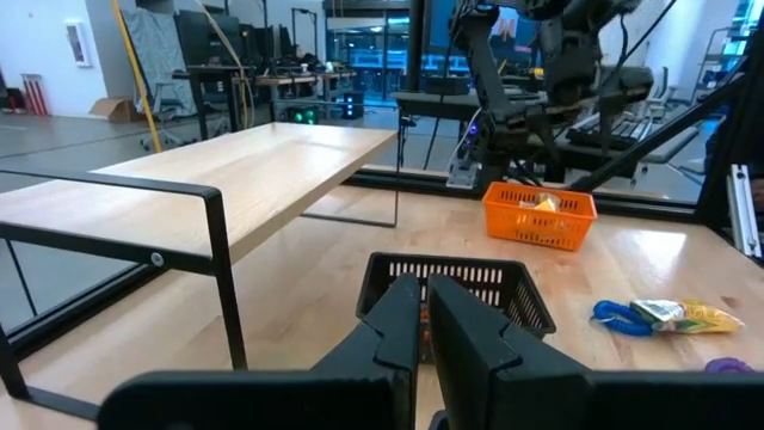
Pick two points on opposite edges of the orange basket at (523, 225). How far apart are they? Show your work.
Physical size ≈ 13.7 cm
Opposite edges: (486, 208), (591, 224)
Apparent size = √((591 - 486)² + (224 - 208)²) = 106 px
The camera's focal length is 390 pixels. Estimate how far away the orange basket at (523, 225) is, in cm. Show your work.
Depth = focal length · physical size / apparent size = 390 · 13.7 / 106 = 50.4 cm
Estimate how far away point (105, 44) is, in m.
4.40
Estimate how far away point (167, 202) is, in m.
0.26
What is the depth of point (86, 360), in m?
0.32
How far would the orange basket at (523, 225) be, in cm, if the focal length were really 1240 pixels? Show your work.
Depth = focal length · physical size / apparent size = 1240 · 13.7 / 106 = 160.3 cm
